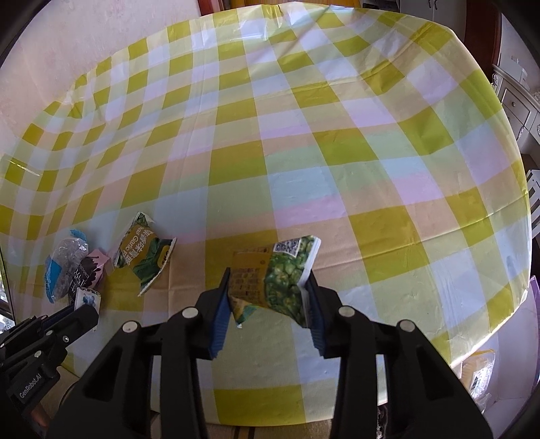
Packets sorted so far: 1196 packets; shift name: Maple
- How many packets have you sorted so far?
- I have sorted 1196 packets so far.
- Identify whichever of the surface at <167, 182> and the surface at <292, 56> lies farther from the camera.
- The surface at <292, 56>.
- Tell me if the surface at <261, 238> is beyond 200 mm from the camera. Reply YES or NO.
- NO.
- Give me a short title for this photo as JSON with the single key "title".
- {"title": "Packet Held Above a Checked Tablecloth"}
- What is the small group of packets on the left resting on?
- The packets on the left are resting on the table covered by a checked cloth.
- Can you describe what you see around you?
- I see a table covered with a checked cloth in yellow, green and pale purple, with my black gripper holding a shiny green and brownish-gold packet over it. A few more small packets lie on the left side of the table. Beyond the table there are pale walls and some cabinets.
- what is distance of the point located at <275, 274> to the camera
Roughly is fine.
- 93 mm.
